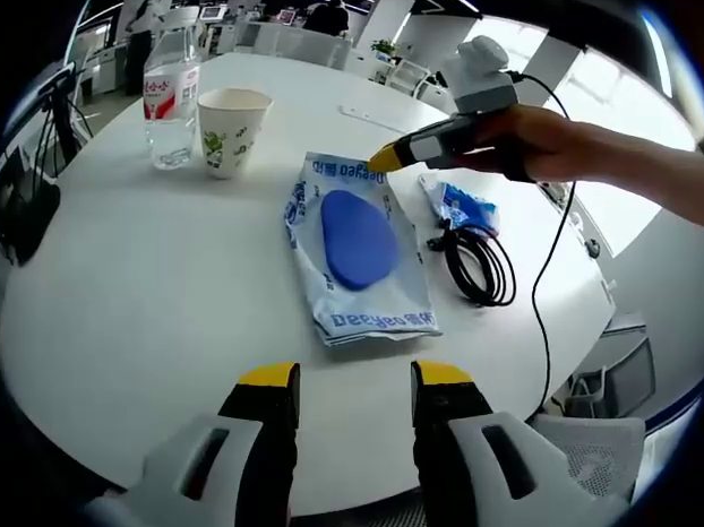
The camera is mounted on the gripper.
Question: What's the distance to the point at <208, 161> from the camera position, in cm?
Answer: Roughly 18.8 centimeters

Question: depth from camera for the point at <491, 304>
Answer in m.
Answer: Roughly 0.226 meters

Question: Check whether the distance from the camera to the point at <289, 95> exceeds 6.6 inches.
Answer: Yes

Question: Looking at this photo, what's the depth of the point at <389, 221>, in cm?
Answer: Roughly 25.1 centimeters

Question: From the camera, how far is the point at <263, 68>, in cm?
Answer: Roughly 50.6 centimeters

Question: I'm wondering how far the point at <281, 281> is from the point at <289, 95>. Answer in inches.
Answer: Roughly 17.3 inches

